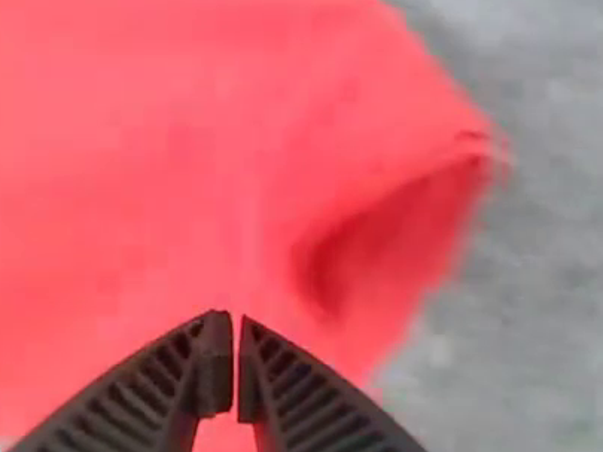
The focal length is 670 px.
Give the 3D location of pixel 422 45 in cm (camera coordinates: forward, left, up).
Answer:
(20.8, -3.7, 5.6)

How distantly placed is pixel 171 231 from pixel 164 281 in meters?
0.014

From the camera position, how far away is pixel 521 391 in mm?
223

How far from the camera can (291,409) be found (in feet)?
0.354

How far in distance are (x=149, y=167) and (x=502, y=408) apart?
0.450ft

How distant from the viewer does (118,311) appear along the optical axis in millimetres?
185

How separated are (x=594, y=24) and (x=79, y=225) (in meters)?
0.169

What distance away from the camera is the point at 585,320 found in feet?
0.736

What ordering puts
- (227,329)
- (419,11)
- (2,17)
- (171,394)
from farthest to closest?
(419,11) → (2,17) → (227,329) → (171,394)

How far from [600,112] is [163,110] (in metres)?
0.138

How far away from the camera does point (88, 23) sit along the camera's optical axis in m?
0.187

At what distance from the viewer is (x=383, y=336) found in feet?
0.689

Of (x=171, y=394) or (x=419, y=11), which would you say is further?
(x=419, y=11)

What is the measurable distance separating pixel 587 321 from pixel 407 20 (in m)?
0.114

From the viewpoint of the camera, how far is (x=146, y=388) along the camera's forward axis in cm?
10.8

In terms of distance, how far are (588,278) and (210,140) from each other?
13.1cm

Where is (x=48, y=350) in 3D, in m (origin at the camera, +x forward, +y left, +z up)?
(0.186, 0.071, -0.035)

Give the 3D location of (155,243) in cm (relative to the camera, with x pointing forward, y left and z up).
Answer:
(18.6, 4.1, -0.5)

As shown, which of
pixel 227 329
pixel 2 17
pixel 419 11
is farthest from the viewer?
pixel 419 11

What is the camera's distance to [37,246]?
182mm

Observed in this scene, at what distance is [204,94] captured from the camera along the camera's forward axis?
190mm

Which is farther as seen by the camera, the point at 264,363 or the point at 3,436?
the point at 3,436

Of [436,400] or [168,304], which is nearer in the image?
[168,304]
